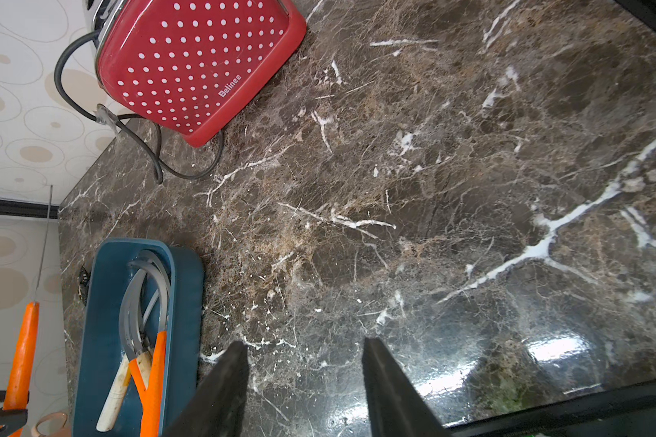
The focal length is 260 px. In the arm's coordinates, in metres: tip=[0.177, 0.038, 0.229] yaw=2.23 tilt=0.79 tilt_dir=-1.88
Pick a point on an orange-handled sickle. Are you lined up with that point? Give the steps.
Orange-handled sickle: at (17, 392)
Going straight down, the gripper lands at: (406, 286)
Gap right in the picture ≈ -0.384 m
Gap up in the picture ≈ -0.114 m
Picture right, in the arm's axes = (cos(yaw), sin(yaw)) = (cos(2.23), sin(2.23)) = (-0.612, 0.790)
Picture up, in the arm's axes = (-sin(yaw), cos(yaw)) = (-0.790, -0.612)
Move = gap right × picture right + gap up × picture up = -0.384 × (-0.612, 0.790) + (-0.114) × (-0.790, -0.612) = (0.325, -0.234) m
New position = tip + move = (0.177, 0.038) + (0.325, -0.234) = (0.502, -0.196) m
Distance to move = √(0.325² + (-0.234)²) = 0.400 m
Lined up (within 0.02 m)? 0.400 ≥ 0.02, so no
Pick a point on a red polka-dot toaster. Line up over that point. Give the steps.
Red polka-dot toaster: at (195, 41)
Going straight down, the gripper lands at: (406, 286)
Gap right in the picture ≈ -0.216 m
Gap up in the picture ≈ 0.276 m
Picture right, in the arm's axes = (cos(yaw), sin(yaw)) = (cos(2.23), sin(2.23)) = (-0.612, 0.790)
Picture up, in the arm's axes = (-sin(yaw), cos(yaw)) = (-0.790, -0.612)
Move = gap right × picture right + gap up × picture up = -0.216 × (-0.612, 0.790) + 0.276 × (-0.790, -0.612) = (-0.086, -0.340) m
New position = tip + move = (0.177, 0.038) + (-0.086, -0.340) = (0.091, -0.302) m
Distance to move = √((-0.086)² + (-0.340)²) = 0.351 m
Lined up to begin with (within 0.02 m)? 0.351 ≥ 0.02, so no
